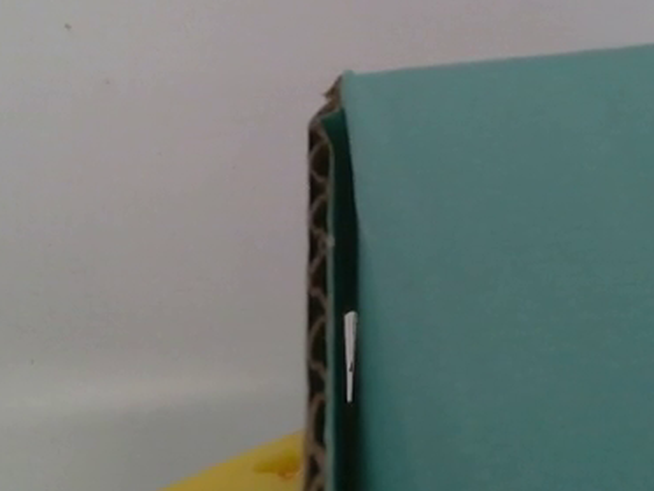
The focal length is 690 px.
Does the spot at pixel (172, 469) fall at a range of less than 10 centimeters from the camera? no
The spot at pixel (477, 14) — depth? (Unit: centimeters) 26.7 centimeters
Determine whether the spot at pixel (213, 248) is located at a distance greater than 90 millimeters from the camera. yes
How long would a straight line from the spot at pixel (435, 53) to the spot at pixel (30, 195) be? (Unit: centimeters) 15.1 centimeters
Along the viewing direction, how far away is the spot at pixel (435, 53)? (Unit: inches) 10.1 inches
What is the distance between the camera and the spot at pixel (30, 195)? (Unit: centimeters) 21.2 centimeters
